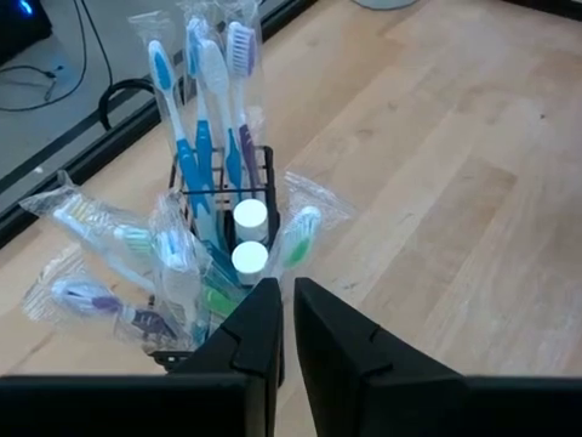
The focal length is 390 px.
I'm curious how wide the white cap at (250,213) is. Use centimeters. About 2.1 cm, judging by the image.
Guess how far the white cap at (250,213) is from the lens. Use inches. Maybe 10.1 in.
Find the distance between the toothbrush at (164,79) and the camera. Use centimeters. Roughly 23.4 cm.
